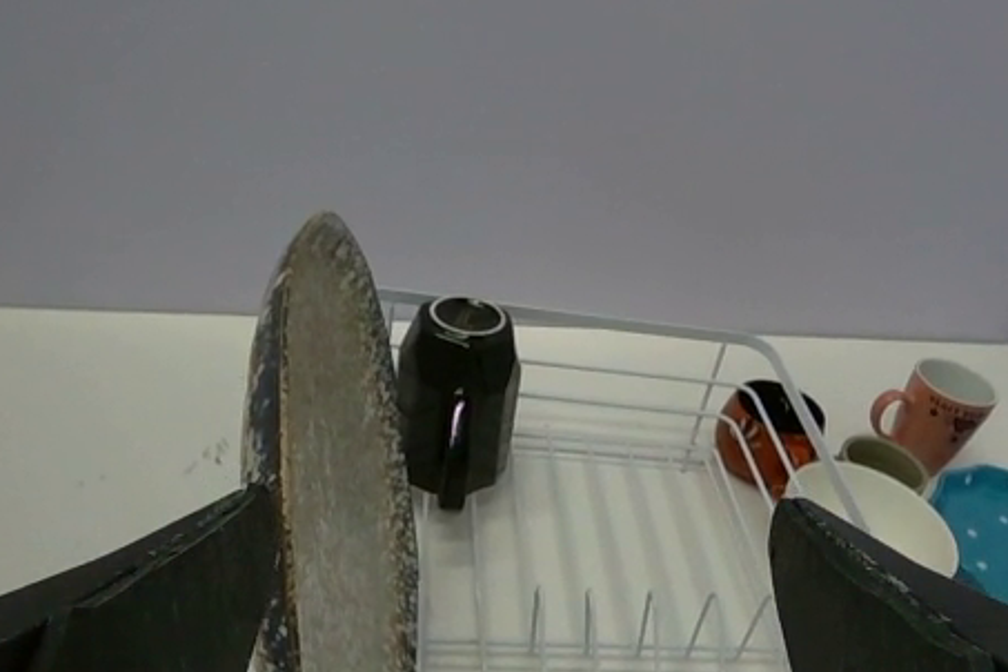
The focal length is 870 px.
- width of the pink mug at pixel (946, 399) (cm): 6.5
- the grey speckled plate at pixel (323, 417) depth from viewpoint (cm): 35.8
